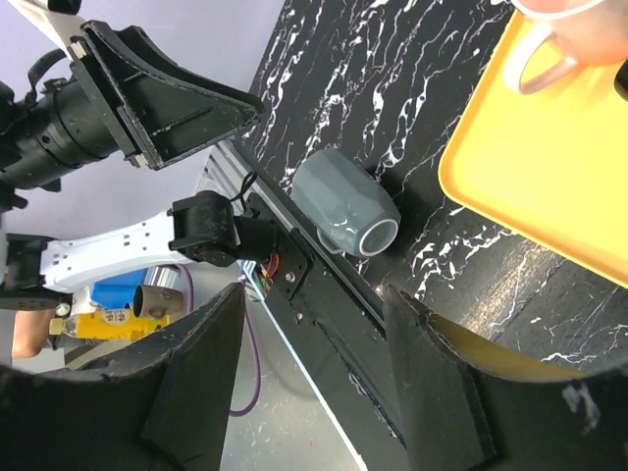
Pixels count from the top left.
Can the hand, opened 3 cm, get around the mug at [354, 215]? no
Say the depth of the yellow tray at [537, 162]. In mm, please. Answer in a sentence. The yellow tray at [537, 162] lies at roughly 311 mm from the camera.
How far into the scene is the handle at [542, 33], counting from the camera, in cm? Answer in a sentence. The distance from the camera to the handle at [542, 33] is 24.6 cm.
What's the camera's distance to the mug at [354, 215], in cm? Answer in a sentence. Measured from the camera, the mug at [354, 215] is 37.0 cm away.
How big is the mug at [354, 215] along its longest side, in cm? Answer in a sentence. The true length of the mug at [354, 215], not its pixel size, is 12.7 cm.
